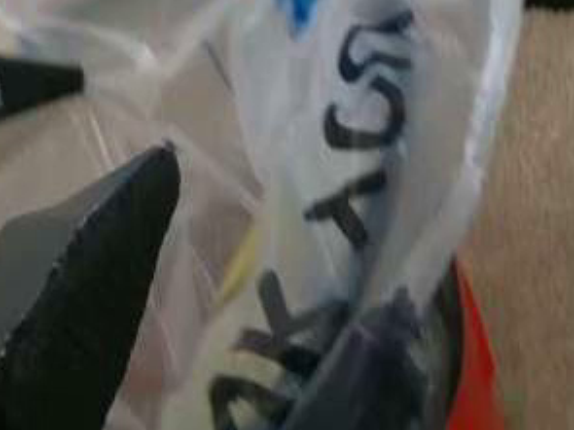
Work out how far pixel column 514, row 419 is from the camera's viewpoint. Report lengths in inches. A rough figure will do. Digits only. 15
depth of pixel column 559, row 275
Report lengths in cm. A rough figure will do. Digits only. 42
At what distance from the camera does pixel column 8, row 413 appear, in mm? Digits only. 78
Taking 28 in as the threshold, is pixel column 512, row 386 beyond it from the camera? no
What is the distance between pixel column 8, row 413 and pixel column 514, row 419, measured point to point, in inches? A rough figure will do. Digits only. 15
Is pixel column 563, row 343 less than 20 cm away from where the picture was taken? no
